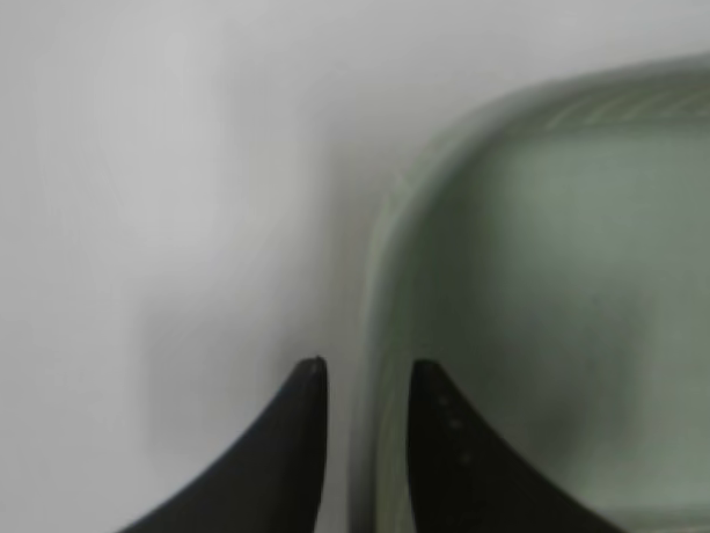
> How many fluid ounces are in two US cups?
16 fluid ounces
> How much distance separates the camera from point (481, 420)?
0.093 m
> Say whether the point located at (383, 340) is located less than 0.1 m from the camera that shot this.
No
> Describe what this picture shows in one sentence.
A blurry close-up shows two dark gripper fingers on either side of the rim of a pale green, tray-like object on a light surface.
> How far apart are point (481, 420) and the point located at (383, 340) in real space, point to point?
0.069 m
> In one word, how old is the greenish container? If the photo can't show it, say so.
Unknown
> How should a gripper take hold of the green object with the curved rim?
Close the fingers gently on either side of its rim and lift it slowly so it stays level.
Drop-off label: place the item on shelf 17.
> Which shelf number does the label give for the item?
The label says shelf 17.
